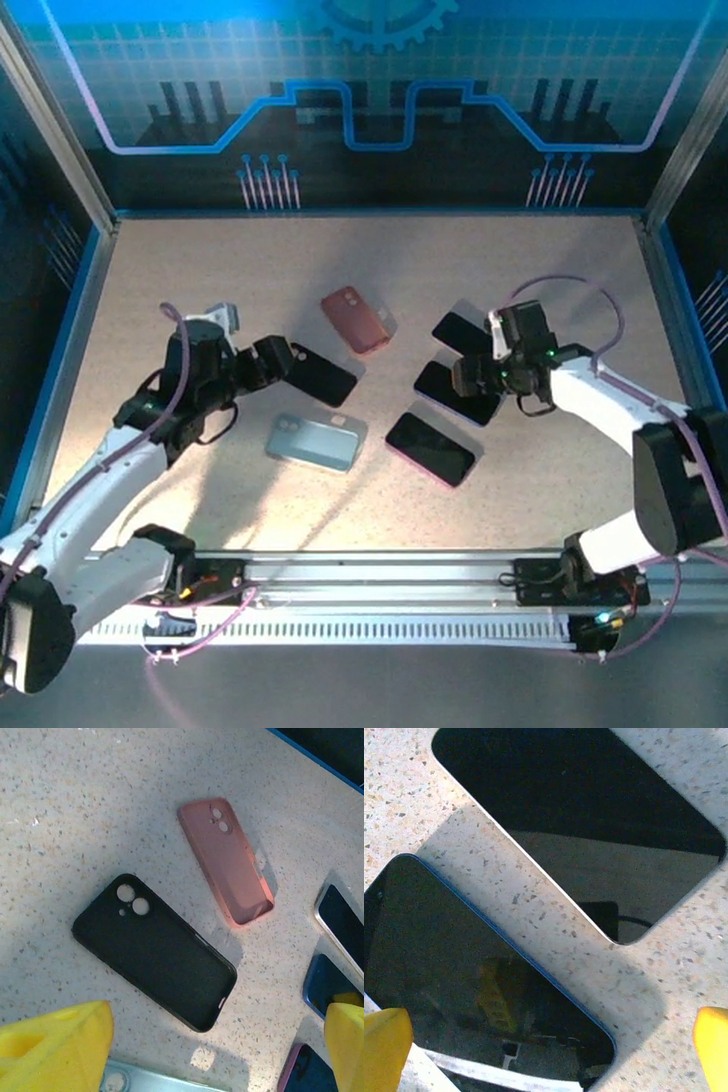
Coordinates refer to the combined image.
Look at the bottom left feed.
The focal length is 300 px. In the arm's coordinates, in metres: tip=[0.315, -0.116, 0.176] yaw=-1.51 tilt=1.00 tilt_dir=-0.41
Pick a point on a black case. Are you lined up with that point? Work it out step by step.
Black case: pixel (152, 952)
Going straight down, the gripper lands at: (91, 1021)
Error right in the picture ≈ 0.043 m
Error up in the picture ≈ 0.058 m
Picture right, in the arm's axes = (cos(yaw), sin(yaw)) = (cos(-1.51), sin(-1.51)) = (0.061, -0.998)
Picture up, in the arm's axes = (-sin(yaw), cos(yaw)) = (0.998, 0.061)
Move = error right · picture right + error up · picture up = 0.043 · (0.061, -0.998) + 0.058 · (0.998, 0.061) = (0.061, -0.039) m
Goal = tip + move = (0.315, -0.116) + (0.061, -0.039) = (0.376, -0.155) m
Length of the move = √(0.061² + (-0.039)²) = 0.072 m
Lined up (within 0.02 m)? 0.072 ≥ 0.02, so no
